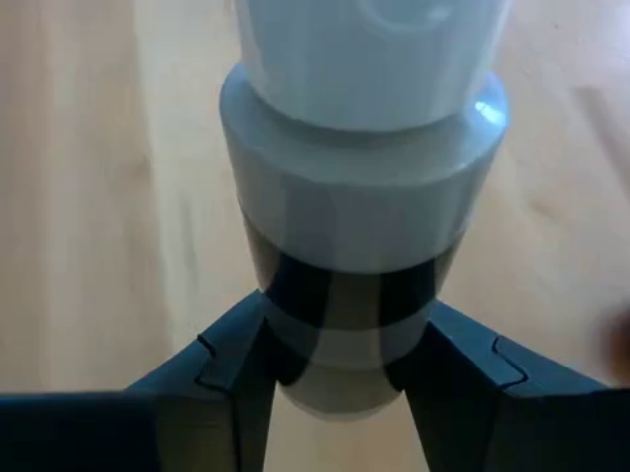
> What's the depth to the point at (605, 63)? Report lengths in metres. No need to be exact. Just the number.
0.18
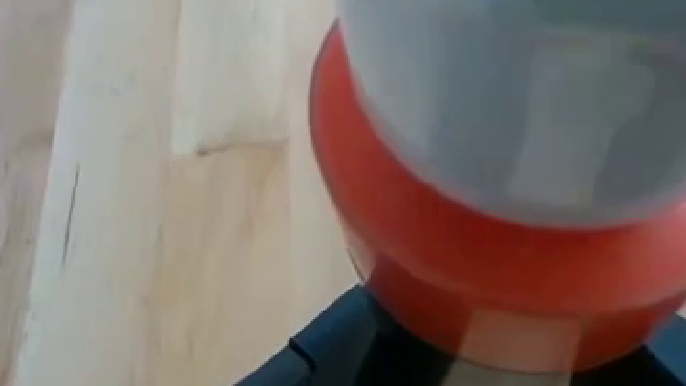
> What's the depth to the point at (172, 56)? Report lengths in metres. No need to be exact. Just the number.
0.25
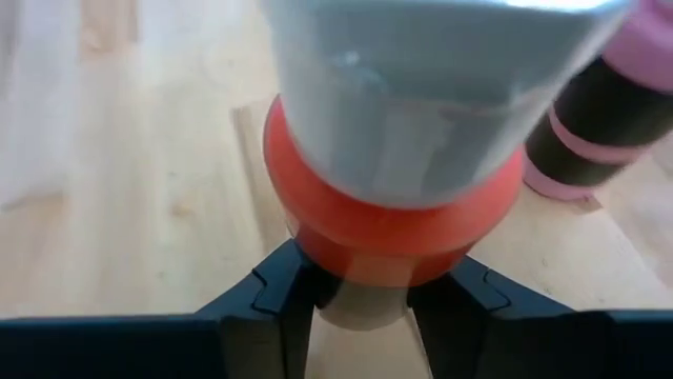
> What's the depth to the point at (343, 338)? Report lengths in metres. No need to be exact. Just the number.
0.12
